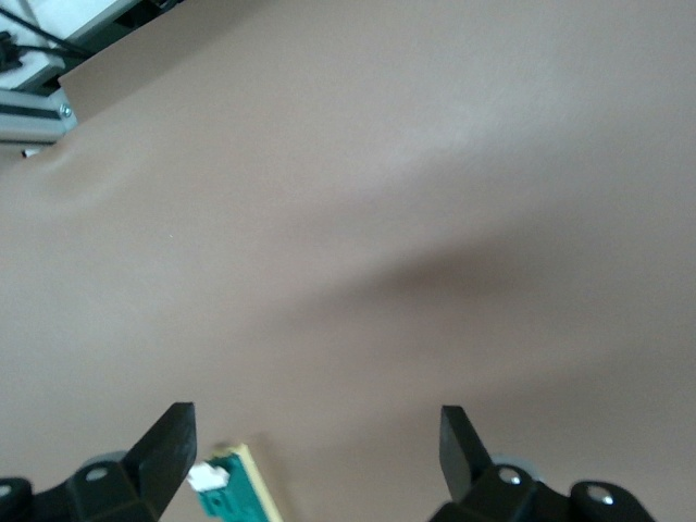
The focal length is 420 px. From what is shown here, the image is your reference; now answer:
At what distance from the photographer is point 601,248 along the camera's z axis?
1.053 feet

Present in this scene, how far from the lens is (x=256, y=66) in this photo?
1.162ft

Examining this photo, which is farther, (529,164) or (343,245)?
(343,245)

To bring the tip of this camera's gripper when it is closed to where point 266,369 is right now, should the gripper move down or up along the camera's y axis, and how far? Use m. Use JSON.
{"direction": "down", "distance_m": 0.046}

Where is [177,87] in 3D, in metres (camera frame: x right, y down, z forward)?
(-0.155, -0.158, 0.376)

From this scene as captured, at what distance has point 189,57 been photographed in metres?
0.367

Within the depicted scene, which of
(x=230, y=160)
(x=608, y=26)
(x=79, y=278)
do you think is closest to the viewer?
(x=608, y=26)

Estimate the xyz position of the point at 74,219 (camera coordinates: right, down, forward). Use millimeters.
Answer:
(-289, -46, 436)

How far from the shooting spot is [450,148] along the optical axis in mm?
331

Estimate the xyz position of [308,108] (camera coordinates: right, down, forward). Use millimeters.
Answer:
(-36, -129, 351)

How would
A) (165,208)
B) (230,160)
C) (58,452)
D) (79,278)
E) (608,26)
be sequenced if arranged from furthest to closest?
(58,452) > (79,278) > (165,208) > (230,160) > (608,26)

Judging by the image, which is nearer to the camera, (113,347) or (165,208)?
(165,208)

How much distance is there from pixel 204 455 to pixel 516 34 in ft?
1.644

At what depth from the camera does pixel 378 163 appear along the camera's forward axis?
0.347 meters

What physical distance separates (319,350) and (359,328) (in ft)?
0.154

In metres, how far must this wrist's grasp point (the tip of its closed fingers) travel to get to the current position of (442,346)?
0.226

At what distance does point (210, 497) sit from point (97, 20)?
455 millimetres

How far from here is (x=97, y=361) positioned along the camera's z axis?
0.472 metres

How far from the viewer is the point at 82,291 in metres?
0.455

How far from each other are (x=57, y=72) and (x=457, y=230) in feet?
1.289

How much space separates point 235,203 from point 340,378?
19.2 centimetres

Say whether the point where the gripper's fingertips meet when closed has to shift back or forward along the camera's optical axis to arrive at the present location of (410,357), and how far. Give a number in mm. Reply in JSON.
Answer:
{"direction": "forward", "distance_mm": 216}

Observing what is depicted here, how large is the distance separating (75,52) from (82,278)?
22.4cm

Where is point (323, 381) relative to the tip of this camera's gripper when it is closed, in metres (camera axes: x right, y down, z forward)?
(-0.016, 0.055, 0.243)

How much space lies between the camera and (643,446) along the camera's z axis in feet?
1.140

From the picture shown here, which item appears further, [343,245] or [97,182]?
[97,182]

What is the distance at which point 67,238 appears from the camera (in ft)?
1.456
